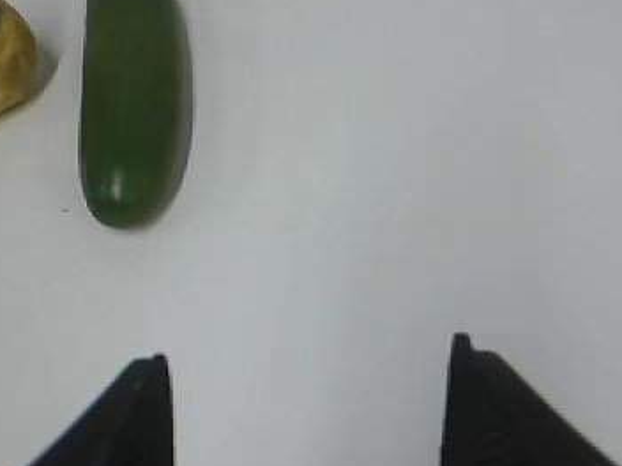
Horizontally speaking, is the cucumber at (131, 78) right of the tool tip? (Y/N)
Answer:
N
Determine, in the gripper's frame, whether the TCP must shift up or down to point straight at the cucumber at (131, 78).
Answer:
down
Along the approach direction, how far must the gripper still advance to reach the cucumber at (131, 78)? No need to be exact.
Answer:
30 centimeters
